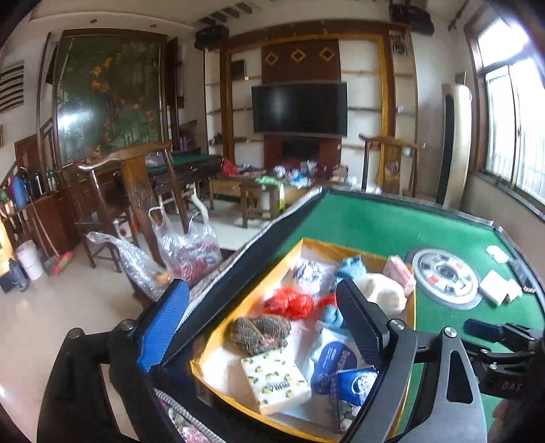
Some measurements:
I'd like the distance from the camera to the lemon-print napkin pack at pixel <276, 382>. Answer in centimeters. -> Estimated at 15.9 cm.
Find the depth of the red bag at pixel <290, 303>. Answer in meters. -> 0.257 m from the camera.
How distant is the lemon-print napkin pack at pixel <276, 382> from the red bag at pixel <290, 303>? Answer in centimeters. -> About 11.1 cm.
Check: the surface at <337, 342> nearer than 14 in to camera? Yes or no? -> Yes.
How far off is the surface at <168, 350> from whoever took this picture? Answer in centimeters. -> The depth is 20.9 cm.
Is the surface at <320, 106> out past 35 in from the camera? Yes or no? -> Yes.
